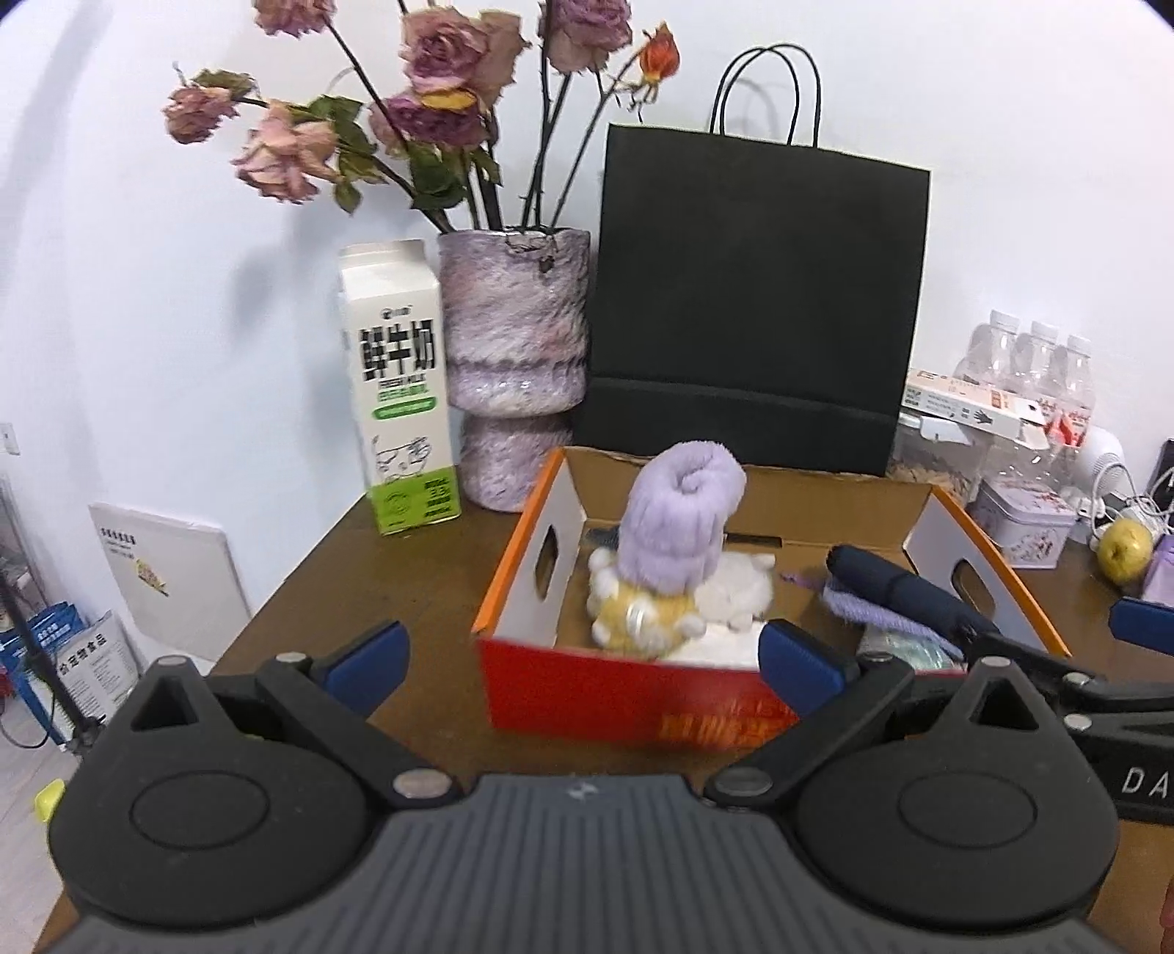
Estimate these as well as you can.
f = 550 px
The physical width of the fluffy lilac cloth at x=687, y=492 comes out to 48 millimetres.
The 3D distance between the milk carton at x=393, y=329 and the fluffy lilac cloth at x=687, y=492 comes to 247 millimetres.
